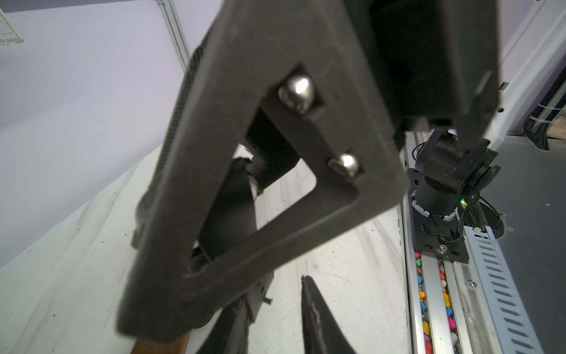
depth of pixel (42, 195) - 44.4 centimetres.
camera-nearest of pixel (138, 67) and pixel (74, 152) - Pixel (74, 152).
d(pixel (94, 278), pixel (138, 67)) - 53.6 centimetres.
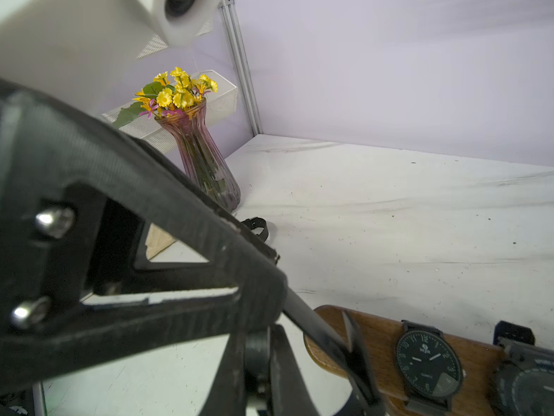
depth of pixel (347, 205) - 45.5 centimetres.
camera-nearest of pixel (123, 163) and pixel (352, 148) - Pixel (123, 163).
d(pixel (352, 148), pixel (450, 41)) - 24.3 centimetres.
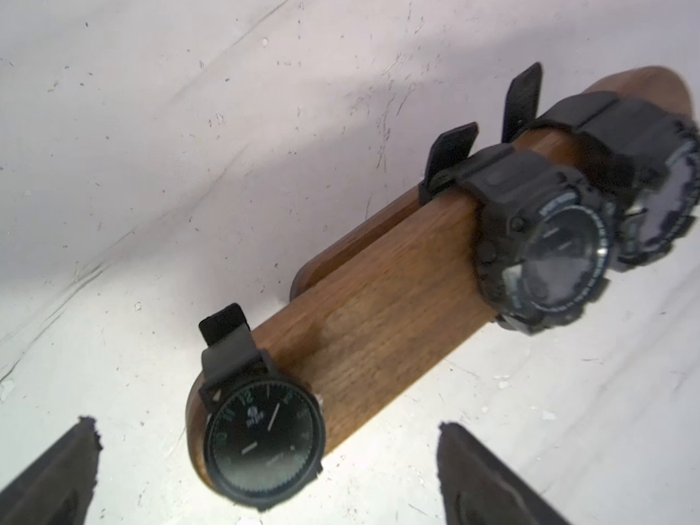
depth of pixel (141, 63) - 19.0 centimetres.
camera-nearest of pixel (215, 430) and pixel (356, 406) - Pixel (215, 430).
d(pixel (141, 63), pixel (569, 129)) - 21.7 centimetres.
